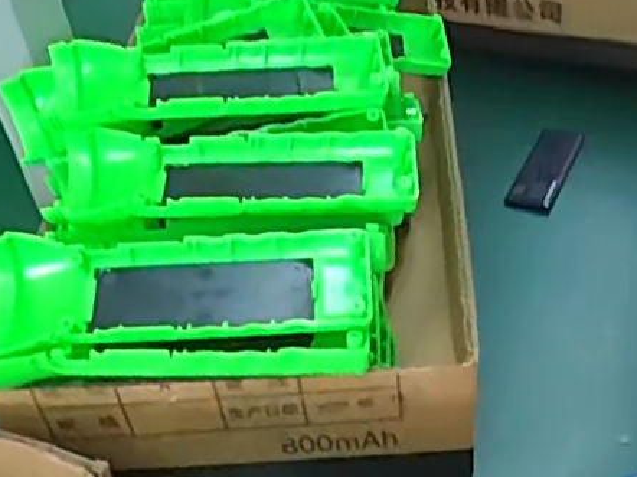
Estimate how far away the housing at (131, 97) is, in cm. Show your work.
Edges: (8, 109), (389, 46)
Actual size: about 18.9 cm
Apparent size = sqrt((389 - 8)^2 + (109 - 46)^2) = 386 px
Focal length: about 880 px
Depth = focal length * actual size / apparent size = 880 * 18.9 / 386 = 43.1 cm
